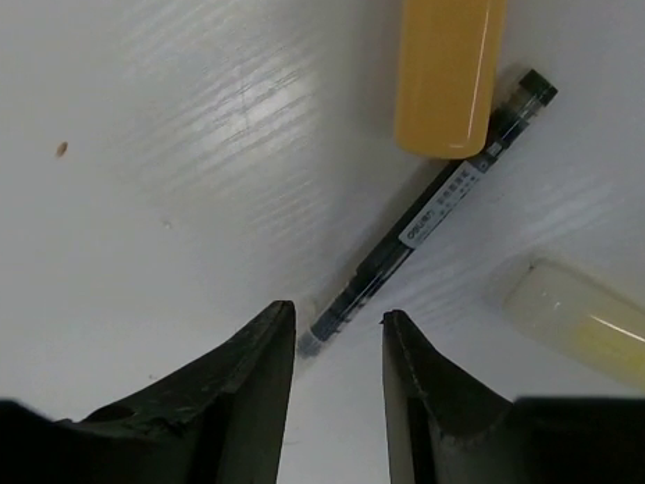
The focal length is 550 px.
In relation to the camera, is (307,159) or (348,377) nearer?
(307,159)

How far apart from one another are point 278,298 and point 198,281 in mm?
27

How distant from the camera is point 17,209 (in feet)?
0.595

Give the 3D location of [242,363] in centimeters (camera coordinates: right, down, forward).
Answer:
(-1.4, 2.2, 10.0)

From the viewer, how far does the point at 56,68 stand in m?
0.158

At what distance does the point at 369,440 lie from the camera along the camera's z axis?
208 millimetres

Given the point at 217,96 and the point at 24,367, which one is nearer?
the point at 217,96

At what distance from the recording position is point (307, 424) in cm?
20.8

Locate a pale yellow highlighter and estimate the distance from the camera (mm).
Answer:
(622, 337), 163 mm

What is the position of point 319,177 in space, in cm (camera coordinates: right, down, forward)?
(-0.1, -1.9, 16.2)

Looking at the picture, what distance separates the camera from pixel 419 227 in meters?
0.158

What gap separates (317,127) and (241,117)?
2.2 cm

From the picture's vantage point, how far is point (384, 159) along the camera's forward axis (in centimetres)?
15.7

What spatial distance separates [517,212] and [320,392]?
0.096 m

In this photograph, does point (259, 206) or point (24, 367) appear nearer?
point (259, 206)

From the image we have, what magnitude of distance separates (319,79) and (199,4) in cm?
3.6

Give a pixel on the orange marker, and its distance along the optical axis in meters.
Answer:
[451, 57], 0.128 meters

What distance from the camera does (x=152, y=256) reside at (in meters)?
0.182

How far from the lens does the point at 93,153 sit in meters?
0.169
